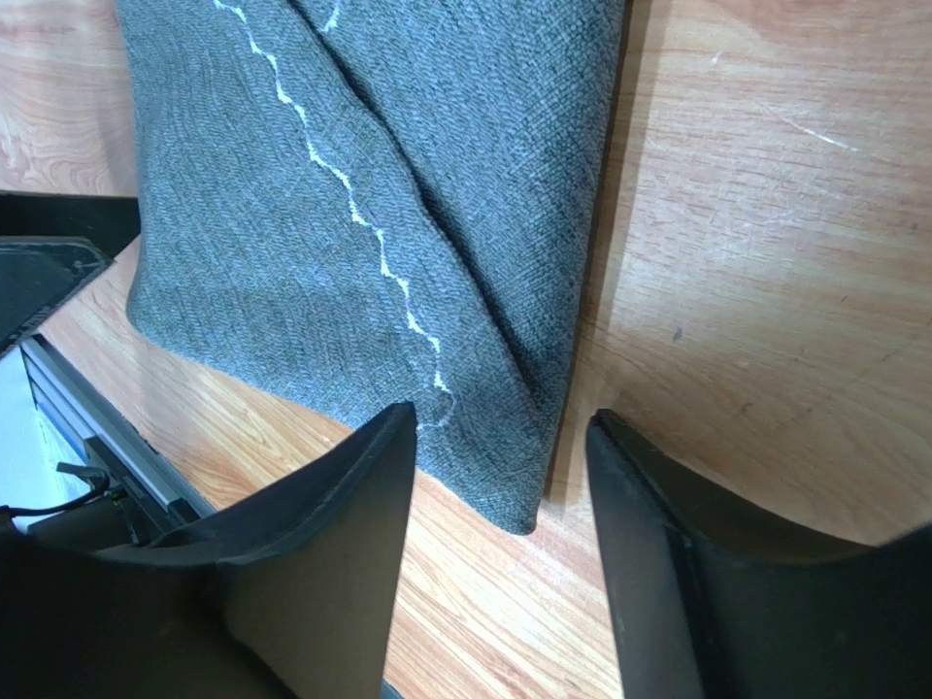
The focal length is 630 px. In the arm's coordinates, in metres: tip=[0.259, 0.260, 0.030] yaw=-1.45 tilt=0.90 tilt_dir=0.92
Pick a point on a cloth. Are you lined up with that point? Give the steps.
Cloth: at (370, 132)
Where the gripper would land, going straight down: (504, 419)
Error right in the picture ≈ -0.054 m
Error up in the picture ≈ 0.066 m
Picture right, in the arm's axes = (cos(yaw), sin(yaw)) = (cos(-1.45), sin(-1.45)) = (0.121, -0.993)
Picture up, in the arm's axes = (-sin(yaw), cos(yaw)) = (0.993, 0.121)
Move = error right × picture right + error up × picture up = -0.054 × (0.121, -0.993) + 0.066 × (0.993, 0.121) = (0.059, 0.062) m
Target = tip + move = (0.259, 0.260) + (0.059, 0.062) = (0.318, 0.322) m
Distance to move = √(0.059² + 0.062²) = 0.086 m
Lined up (within 0.02 m)? 0.086 ≥ 0.02, so no
